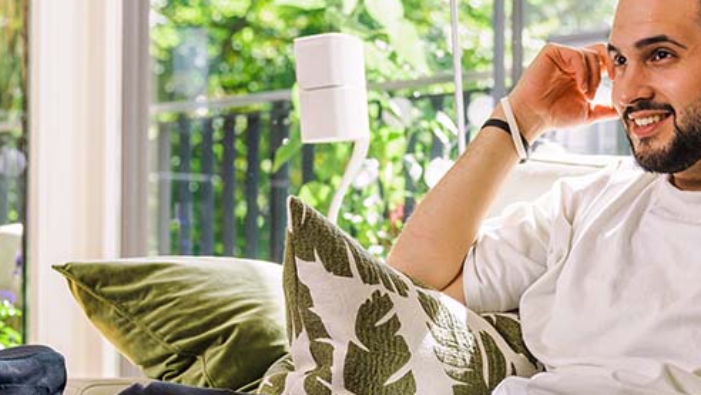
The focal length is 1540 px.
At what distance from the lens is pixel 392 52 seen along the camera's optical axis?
4.75 meters

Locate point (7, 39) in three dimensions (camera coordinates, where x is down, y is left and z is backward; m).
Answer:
(-0.44, 0.95, -4.28)

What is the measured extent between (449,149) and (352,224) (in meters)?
0.38

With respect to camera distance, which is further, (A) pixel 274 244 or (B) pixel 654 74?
(A) pixel 274 244

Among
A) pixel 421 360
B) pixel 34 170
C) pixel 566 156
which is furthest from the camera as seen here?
pixel 34 170

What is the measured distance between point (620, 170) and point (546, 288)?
229mm

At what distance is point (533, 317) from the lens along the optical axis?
2.05 m

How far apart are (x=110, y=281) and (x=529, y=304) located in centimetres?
69

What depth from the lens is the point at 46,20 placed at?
4.24m

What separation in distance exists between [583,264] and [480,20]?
3621mm

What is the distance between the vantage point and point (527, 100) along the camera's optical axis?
2.27 meters

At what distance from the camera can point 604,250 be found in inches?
78.0

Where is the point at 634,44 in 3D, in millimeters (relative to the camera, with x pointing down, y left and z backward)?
(-202, -377, -2033)

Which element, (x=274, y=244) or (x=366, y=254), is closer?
(x=366, y=254)

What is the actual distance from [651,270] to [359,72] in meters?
1.31

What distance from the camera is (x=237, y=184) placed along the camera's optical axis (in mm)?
4563

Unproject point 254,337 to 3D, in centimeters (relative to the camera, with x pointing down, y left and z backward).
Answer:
(21, 14, -228)

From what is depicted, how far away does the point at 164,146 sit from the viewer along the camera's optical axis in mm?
4439

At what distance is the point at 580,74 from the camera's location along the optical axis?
2304 millimetres

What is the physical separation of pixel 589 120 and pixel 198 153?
7.62 ft

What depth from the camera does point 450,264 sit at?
7.10 feet

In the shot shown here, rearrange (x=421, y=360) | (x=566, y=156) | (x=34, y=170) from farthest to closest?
(x=34, y=170)
(x=566, y=156)
(x=421, y=360)

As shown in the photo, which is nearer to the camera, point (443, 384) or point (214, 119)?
point (443, 384)
